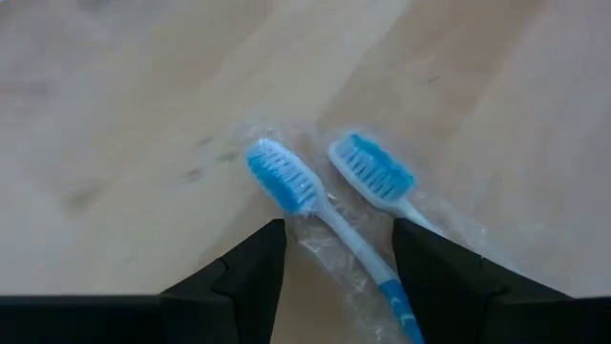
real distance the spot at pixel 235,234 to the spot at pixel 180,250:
1.8 centimeters
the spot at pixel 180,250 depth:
10.0 centimeters
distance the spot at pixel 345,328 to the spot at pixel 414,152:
6.1 centimeters
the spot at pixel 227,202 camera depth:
10.3 centimeters
